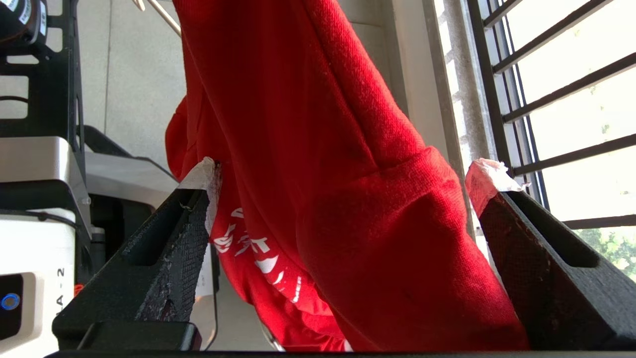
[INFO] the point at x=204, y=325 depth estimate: 66 centimeters
